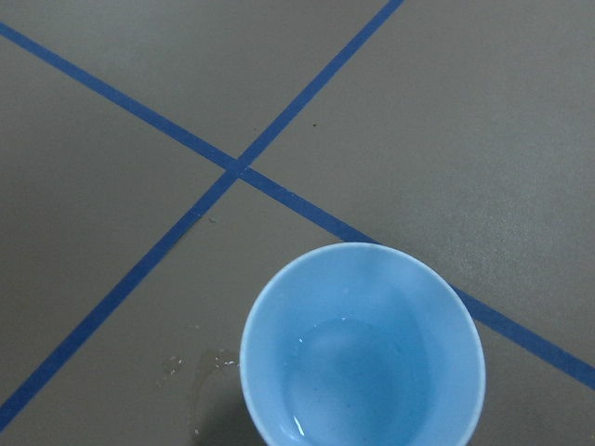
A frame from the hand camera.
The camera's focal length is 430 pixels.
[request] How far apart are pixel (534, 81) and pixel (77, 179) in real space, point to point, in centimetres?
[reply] 31.5 cm
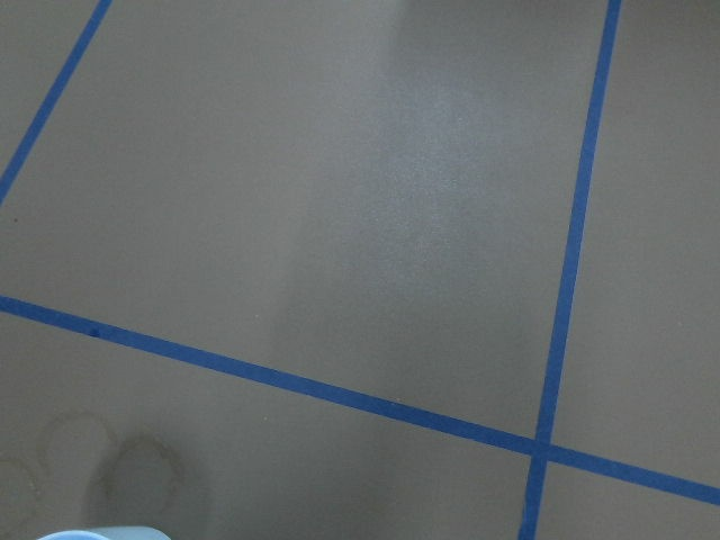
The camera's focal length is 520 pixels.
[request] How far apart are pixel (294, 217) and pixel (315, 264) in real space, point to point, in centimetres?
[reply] 3.8 cm
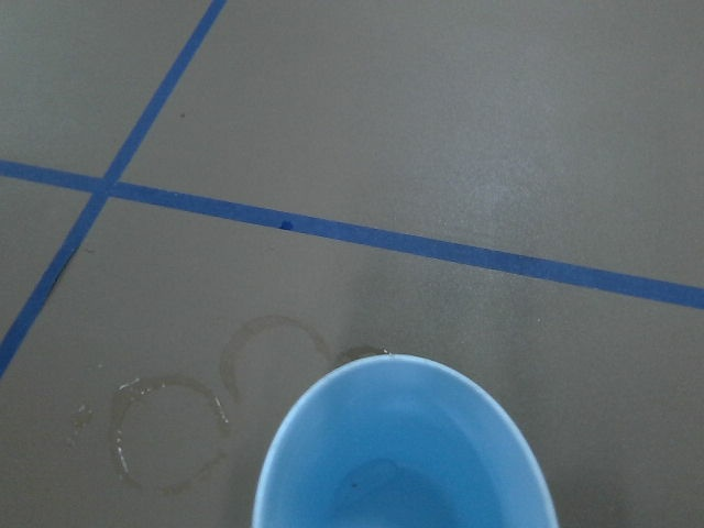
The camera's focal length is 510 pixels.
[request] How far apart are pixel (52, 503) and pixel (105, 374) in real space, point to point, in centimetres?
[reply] 5.3 cm
